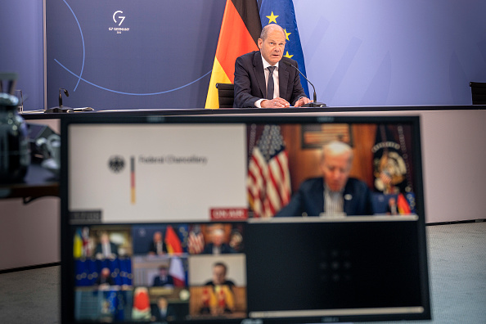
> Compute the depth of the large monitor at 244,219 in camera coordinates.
113.5 centimetres
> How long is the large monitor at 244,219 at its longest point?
53.0 centimetres
